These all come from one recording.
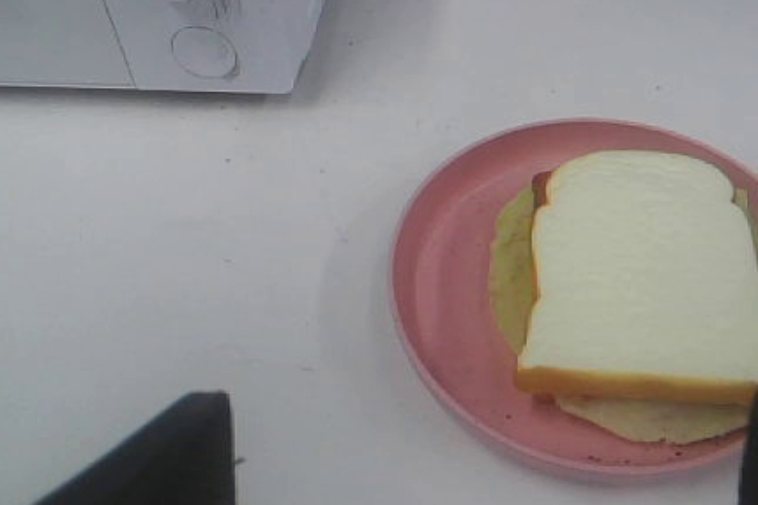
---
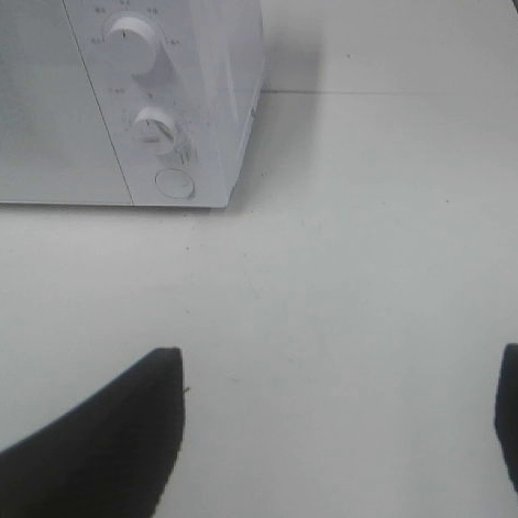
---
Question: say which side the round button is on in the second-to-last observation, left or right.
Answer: left

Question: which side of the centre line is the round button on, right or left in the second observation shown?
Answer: left

